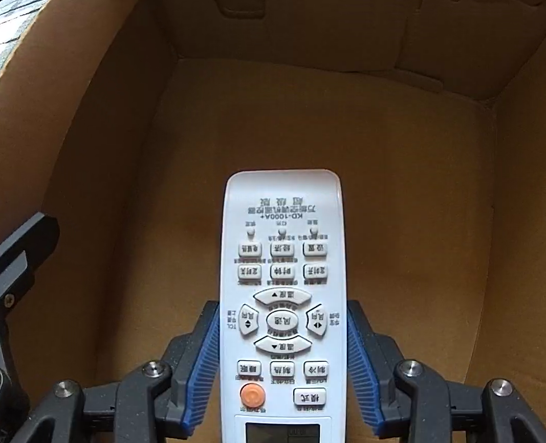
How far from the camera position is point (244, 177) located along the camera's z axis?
127 mm

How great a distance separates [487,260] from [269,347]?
12.5 centimetres

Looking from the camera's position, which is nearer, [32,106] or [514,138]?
[32,106]

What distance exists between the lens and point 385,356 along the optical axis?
83mm

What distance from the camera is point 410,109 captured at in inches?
6.32

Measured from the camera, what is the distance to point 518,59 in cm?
11.0

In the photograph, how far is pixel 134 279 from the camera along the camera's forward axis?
0.162 metres

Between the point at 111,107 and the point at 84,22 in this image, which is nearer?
the point at 84,22

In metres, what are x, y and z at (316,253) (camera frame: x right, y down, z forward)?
(0.016, 0.011, 0.113)

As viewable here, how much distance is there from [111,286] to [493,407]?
0.606 ft

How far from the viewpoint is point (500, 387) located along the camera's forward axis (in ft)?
0.199

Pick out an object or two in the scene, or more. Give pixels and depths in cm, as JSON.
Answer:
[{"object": "white remote control", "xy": [283, 282], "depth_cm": 11.2}]

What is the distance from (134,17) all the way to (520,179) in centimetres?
20.8

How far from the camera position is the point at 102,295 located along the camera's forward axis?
161 mm

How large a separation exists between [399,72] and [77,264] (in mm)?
203

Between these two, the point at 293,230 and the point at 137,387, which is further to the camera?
the point at 293,230

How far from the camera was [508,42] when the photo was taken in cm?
10.3

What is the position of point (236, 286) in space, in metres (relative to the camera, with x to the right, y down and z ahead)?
(-0.013, 0.024, 0.114)
